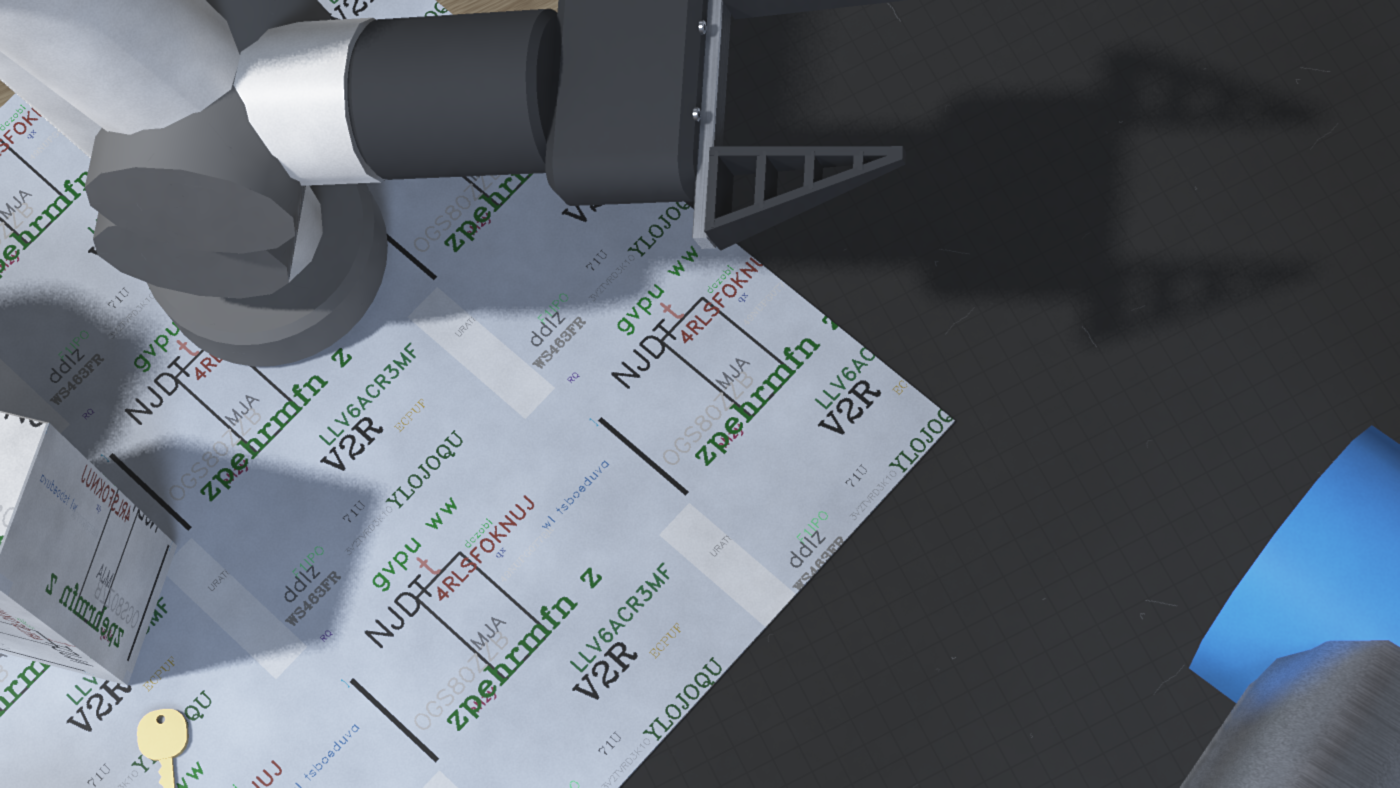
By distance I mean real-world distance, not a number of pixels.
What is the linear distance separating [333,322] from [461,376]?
0.200 ft

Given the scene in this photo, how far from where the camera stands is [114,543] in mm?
1080

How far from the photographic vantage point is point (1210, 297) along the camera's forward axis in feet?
3.73

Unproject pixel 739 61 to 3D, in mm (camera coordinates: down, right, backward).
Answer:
(-153, 18, -1200)

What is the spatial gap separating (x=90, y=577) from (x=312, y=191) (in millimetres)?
198

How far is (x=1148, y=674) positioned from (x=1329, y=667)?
393 millimetres

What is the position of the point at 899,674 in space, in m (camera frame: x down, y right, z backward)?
(0.117, 0.083, -1.095)

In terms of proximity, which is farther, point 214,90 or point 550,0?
point 550,0

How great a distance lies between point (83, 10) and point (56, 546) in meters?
0.23

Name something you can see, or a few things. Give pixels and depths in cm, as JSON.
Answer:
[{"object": "key", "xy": [163, 741], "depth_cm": 111.5}]

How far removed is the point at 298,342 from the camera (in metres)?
1.15

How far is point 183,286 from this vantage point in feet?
3.64

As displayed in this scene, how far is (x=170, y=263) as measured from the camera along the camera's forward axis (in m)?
1.08

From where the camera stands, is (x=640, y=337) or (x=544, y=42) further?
(x=640, y=337)

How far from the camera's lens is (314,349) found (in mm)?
1163

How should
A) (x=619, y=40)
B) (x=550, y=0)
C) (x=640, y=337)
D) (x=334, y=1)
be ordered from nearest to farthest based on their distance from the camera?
(x=619, y=40), (x=640, y=337), (x=334, y=1), (x=550, y=0)

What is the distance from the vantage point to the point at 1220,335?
1.13 m

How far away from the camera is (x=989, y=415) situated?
112.9 centimetres
